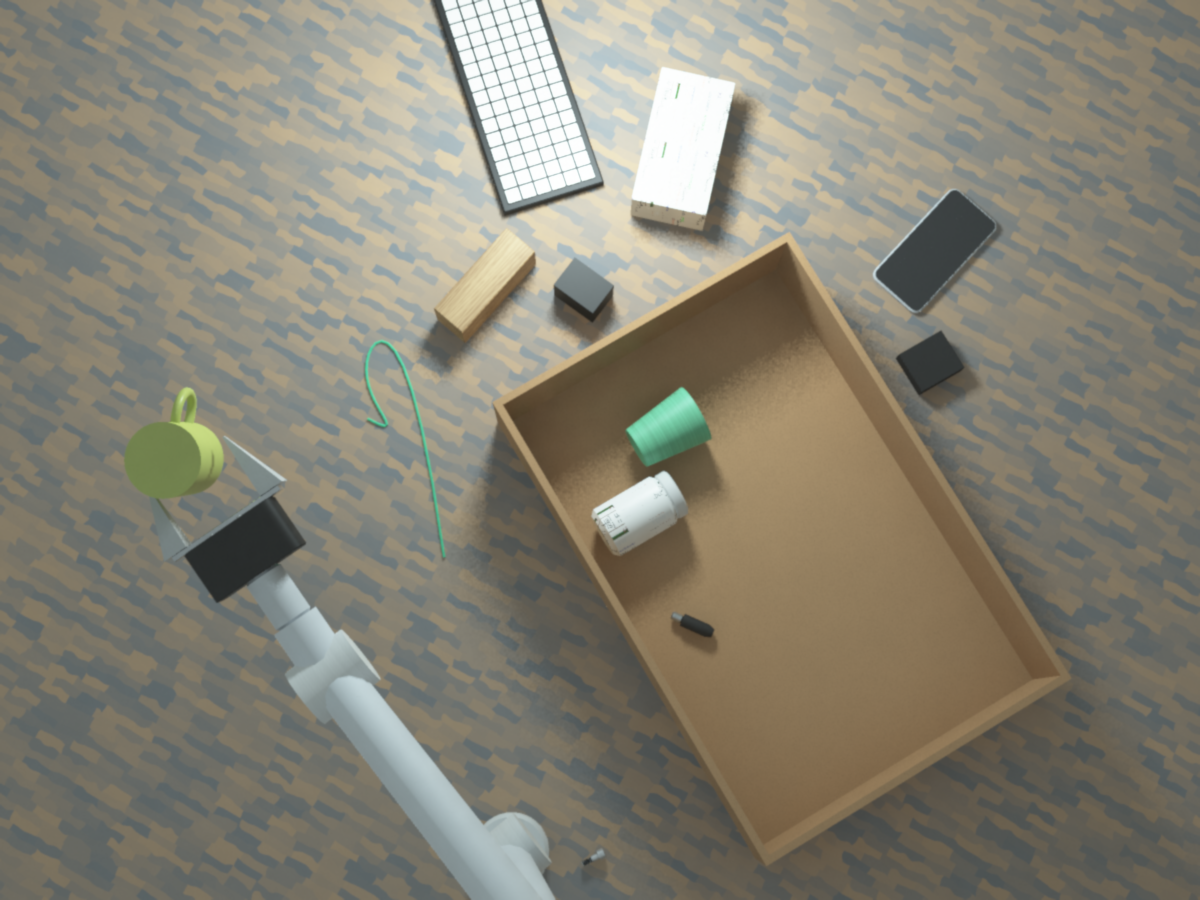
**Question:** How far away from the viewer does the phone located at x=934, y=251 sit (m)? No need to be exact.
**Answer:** 2.1 m

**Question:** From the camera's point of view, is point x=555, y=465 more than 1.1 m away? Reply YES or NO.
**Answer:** YES

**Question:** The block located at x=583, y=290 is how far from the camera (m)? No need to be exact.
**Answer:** 2.0 m

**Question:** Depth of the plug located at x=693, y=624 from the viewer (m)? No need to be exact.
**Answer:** 2.0 m

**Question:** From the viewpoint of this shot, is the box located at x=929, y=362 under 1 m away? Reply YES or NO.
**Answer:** NO

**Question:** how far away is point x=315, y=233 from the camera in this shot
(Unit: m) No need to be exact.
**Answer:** 2.1 m

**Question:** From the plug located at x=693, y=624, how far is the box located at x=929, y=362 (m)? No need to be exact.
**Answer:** 0.4 m

